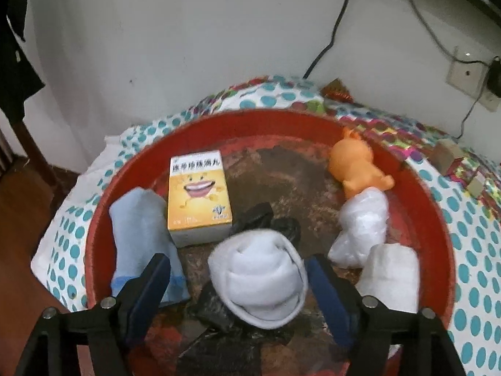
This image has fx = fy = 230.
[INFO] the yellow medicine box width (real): 5.0 cm
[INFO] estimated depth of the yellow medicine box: 18.0 cm
